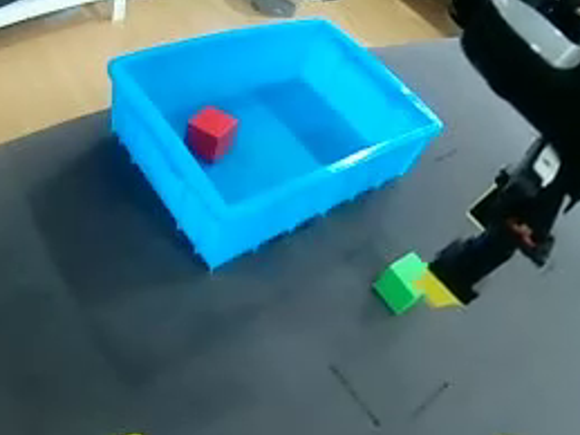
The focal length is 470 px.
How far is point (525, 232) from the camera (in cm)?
18.5
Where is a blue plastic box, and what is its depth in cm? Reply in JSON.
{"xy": [332, 126], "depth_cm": 43.5}
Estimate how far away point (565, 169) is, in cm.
18.1
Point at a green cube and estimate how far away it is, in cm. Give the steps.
Pixel: (397, 285)
Edge pixels: (385, 302), (425, 262)
Apparent span = √((425 - 385)² + (302 - 262)²) = 57 px
Physical span ≈ 4.1 cm
Depth = focal length · physical span / apparent span = 470 · 4.1 / 57 = 33.8 cm
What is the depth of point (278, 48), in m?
0.403
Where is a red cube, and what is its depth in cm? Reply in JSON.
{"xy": [209, 128], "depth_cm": 34.1}
